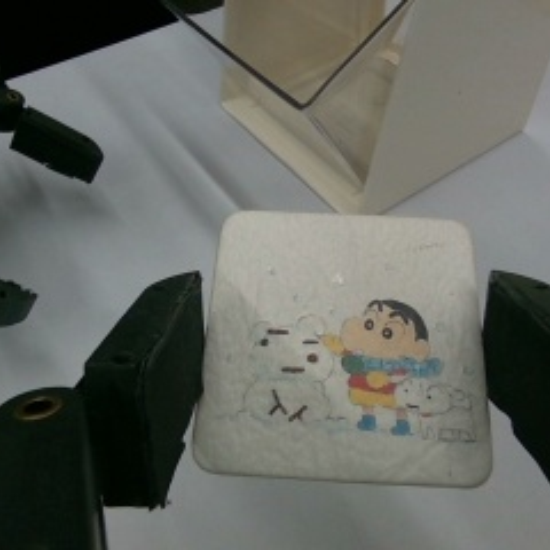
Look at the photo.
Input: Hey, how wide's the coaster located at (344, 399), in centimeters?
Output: 5.0 centimeters.
